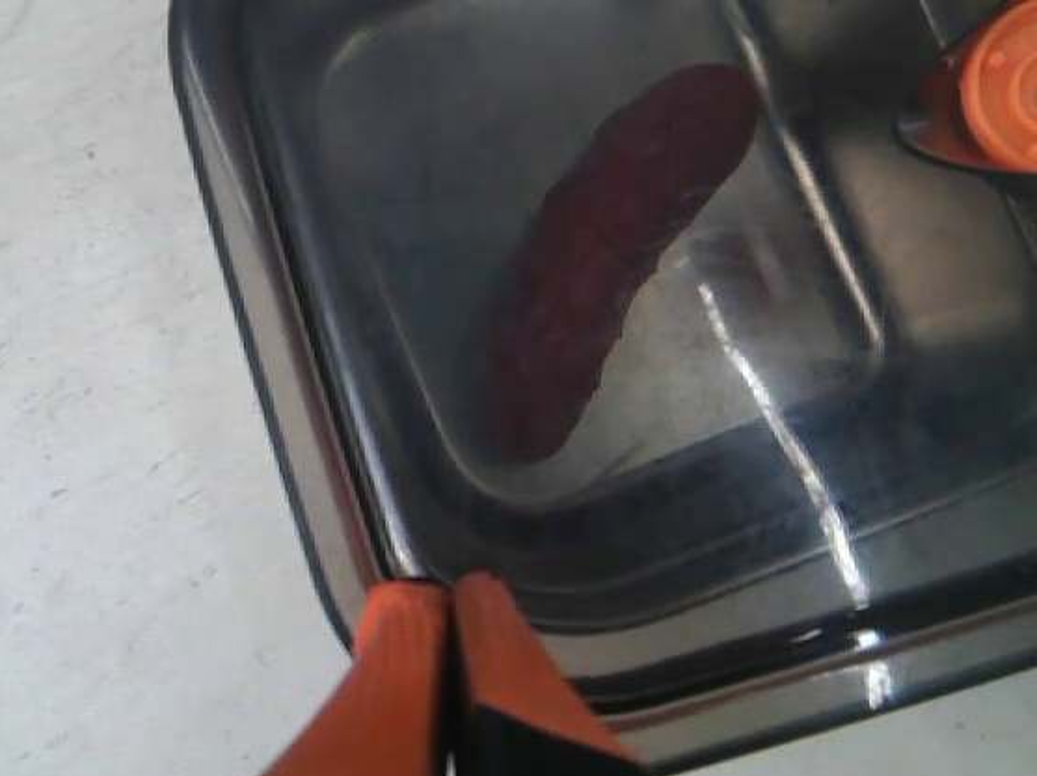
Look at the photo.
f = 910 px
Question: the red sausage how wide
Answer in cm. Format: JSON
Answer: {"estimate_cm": 2.8}

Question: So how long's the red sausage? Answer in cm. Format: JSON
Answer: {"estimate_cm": 9.5}

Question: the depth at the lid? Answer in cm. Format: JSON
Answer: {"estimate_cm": 20.4}

